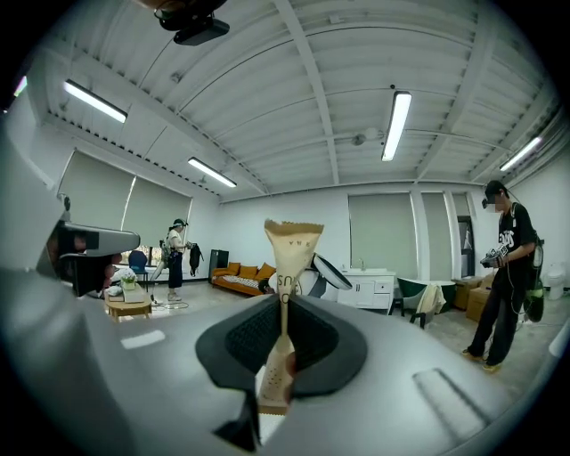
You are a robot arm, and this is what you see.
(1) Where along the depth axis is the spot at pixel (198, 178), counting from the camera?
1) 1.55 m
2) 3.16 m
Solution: 2) 3.16 m
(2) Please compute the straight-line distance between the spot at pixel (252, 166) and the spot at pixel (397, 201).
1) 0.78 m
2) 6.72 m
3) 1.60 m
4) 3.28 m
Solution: 4) 3.28 m
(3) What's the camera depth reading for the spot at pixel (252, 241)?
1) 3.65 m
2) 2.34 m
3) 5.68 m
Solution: 1) 3.65 m
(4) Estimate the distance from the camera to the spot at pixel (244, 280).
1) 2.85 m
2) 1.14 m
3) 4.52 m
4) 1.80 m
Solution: 1) 2.85 m
